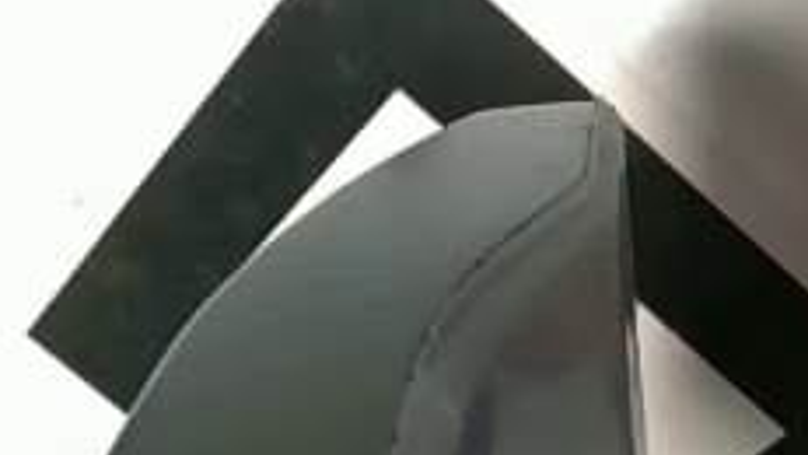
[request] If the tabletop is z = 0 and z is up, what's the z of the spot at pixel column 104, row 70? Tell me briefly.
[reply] It's 0.000 metres up.
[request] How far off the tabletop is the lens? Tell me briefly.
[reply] The camera is at 0.152 metres.
